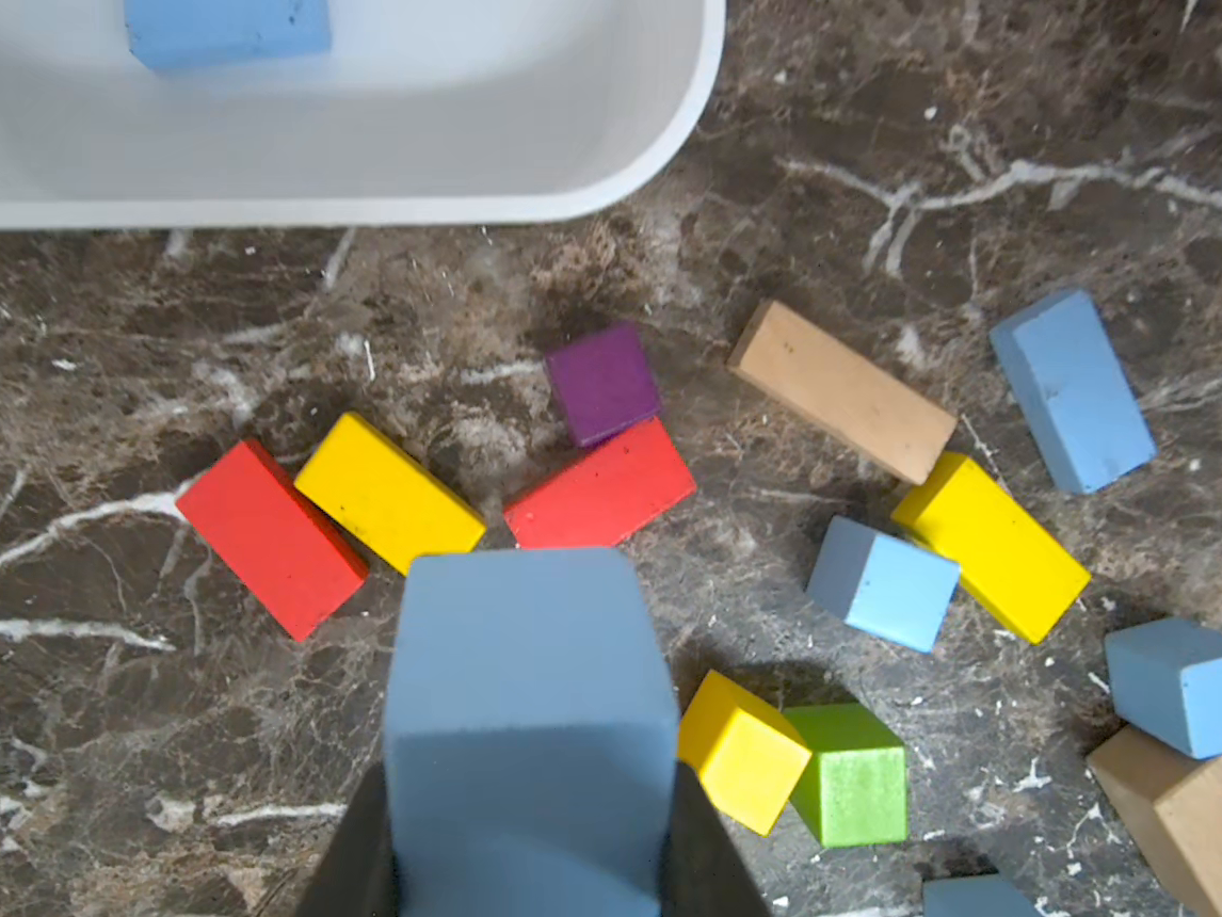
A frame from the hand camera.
The brick: how long?
[A] 6.4 cm [B] 10.7 cm [C] 3.8 cm
A
I'm trying to figure out if the white tub or the light blue block is closer to the camera. Which?
[A] the white tub [B] the light blue block
B
i need the depth for the brick
[A] 11.3 cm [B] 24.3 cm [C] 52.4 cm
B
